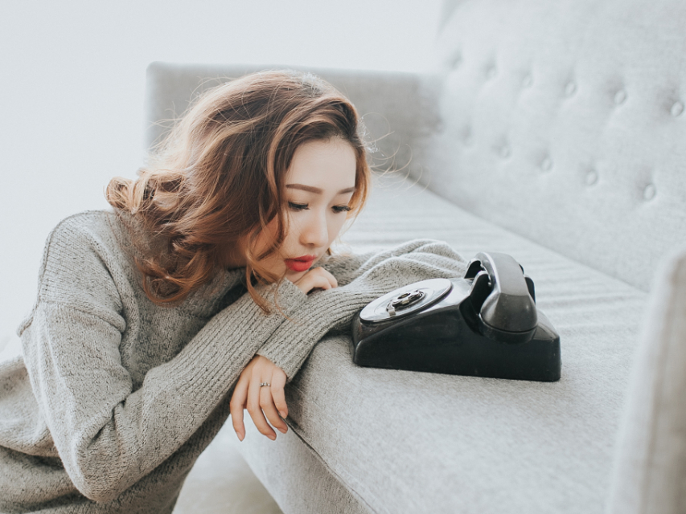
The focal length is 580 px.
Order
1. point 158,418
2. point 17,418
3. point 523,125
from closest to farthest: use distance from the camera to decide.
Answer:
point 158,418 → point 17,418 → point 523,125

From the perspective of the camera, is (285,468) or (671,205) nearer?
(285,468)

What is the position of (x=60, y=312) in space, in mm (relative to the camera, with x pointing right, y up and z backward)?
(-354, -69, -719)

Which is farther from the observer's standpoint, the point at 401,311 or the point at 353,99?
the point at 353,99

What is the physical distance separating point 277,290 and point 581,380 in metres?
0.42

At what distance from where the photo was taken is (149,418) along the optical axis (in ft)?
2.28

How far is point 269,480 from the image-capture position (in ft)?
3.43

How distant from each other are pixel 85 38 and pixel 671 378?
1.74 meters

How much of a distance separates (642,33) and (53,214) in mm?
1627

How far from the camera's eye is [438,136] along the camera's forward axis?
188 cm

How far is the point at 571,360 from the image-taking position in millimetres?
804

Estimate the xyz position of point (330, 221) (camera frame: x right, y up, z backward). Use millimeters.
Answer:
(-19, 53, -849)

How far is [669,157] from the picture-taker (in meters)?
1.23

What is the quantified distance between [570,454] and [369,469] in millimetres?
210

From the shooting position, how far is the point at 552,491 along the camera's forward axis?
513 millimetres

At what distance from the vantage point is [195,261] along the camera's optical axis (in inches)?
32.8

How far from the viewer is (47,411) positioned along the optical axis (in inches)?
27.8

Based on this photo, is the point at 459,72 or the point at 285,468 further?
the point at 459,72

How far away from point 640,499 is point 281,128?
59 cm

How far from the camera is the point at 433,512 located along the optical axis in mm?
547

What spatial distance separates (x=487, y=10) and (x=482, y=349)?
1432 millimetres

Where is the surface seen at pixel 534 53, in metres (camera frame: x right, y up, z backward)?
(0.52, 0.56, -1.58)

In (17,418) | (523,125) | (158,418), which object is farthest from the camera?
(523,125)
